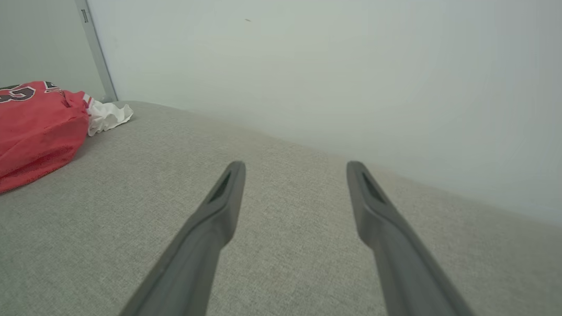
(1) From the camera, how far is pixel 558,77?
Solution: roughly 309 mm
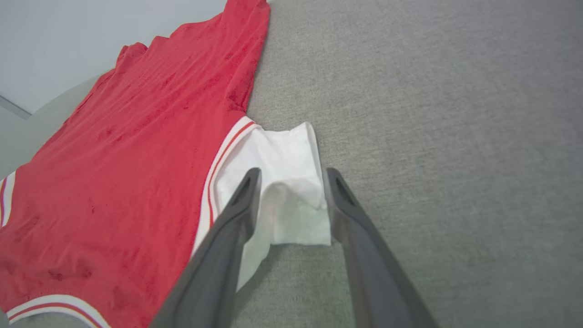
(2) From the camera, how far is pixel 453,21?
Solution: roughly 186 mm
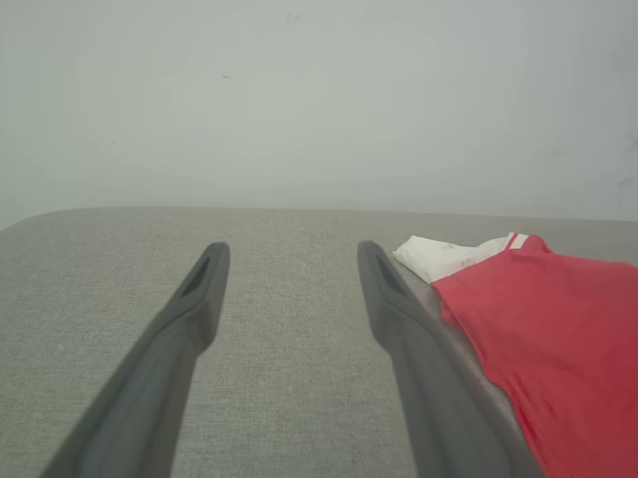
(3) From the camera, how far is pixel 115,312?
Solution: roughly 267 mm
